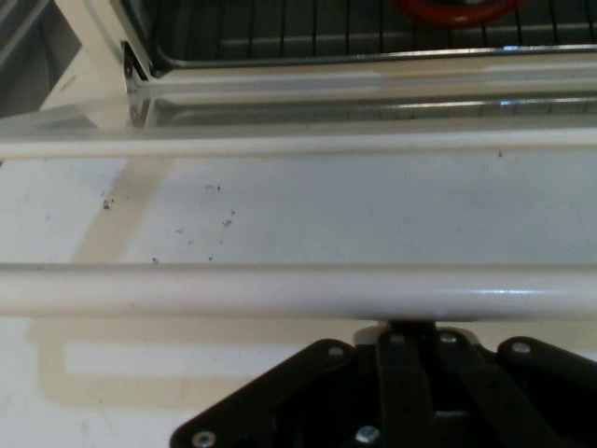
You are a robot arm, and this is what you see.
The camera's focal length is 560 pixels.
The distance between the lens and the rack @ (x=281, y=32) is 381 mm.
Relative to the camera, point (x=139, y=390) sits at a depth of 346 mm.
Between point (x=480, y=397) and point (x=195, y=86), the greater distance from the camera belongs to point (x=195, y=86).
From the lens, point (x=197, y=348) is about 357 mm away.
